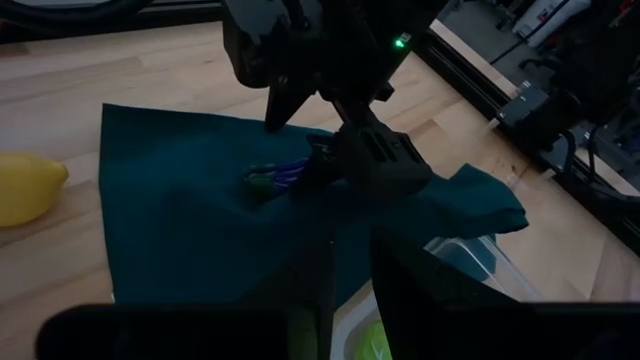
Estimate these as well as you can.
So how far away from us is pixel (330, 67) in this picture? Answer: 181 mm
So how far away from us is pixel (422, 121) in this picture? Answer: 445 mm
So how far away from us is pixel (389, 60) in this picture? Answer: 192 mm
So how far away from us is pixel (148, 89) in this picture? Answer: 306 mm
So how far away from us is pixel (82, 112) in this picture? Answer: 267 mm
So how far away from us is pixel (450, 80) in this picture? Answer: 538 mm
